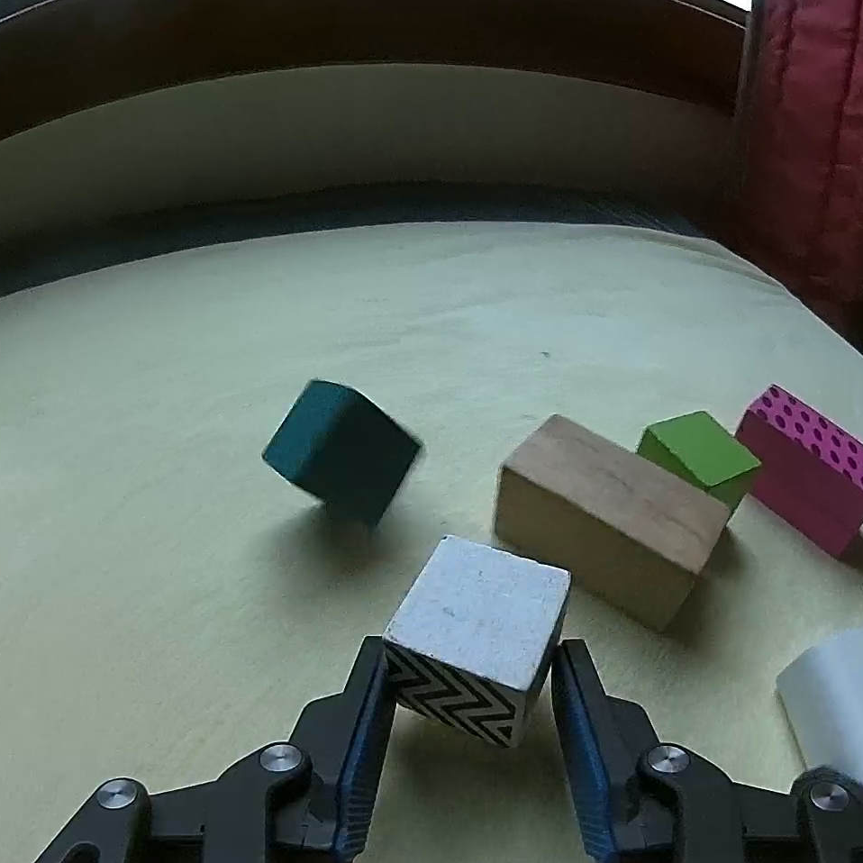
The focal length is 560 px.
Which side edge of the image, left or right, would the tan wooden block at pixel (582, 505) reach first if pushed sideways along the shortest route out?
Right
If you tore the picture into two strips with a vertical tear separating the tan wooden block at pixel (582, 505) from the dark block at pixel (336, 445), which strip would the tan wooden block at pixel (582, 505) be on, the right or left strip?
Right
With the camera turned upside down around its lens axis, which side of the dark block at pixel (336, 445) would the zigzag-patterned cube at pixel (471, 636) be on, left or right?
Left
